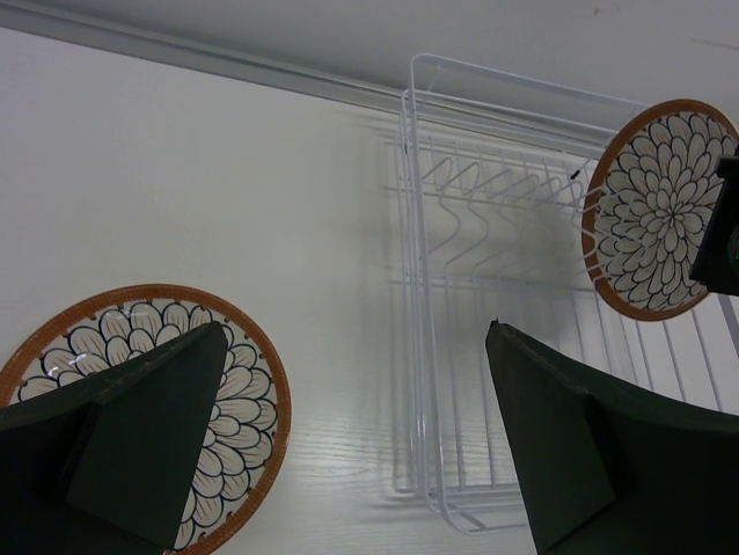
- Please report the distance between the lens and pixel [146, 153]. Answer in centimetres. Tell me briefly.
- Somewhere near 44.1 cm.
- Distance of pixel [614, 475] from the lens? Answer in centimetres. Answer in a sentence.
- That's 7.1 cm.
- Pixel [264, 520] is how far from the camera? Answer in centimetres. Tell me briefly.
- Maybe 34.9 cm.
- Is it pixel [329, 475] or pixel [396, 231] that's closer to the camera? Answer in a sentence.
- Pixel [329, 475] is closer to the camera.
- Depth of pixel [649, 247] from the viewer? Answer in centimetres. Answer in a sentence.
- It's about 41.9 cm away.
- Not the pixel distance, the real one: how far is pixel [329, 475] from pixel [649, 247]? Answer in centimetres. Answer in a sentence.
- I'd say 35.5 cm.
